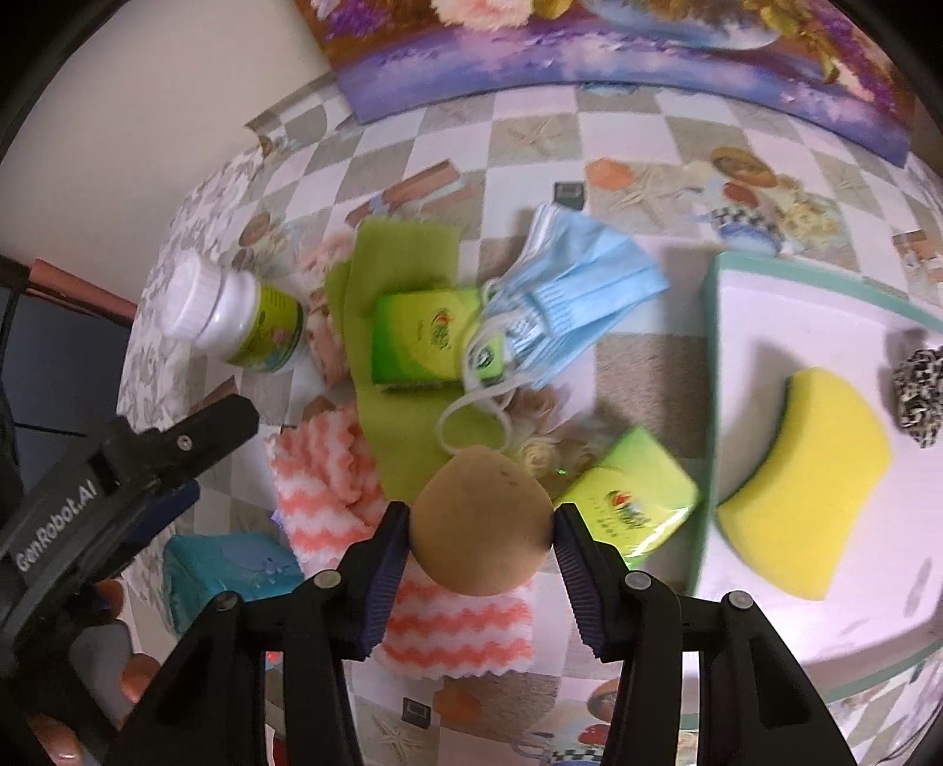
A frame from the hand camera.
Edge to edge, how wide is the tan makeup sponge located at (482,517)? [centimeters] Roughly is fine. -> 4cm.
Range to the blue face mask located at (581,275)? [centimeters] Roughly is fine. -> 14cm.
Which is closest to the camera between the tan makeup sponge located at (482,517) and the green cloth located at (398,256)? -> The tan makeup sponge.
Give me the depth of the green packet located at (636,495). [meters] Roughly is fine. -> 0.13m.
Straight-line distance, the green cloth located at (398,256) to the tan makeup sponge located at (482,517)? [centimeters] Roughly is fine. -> 14cm.
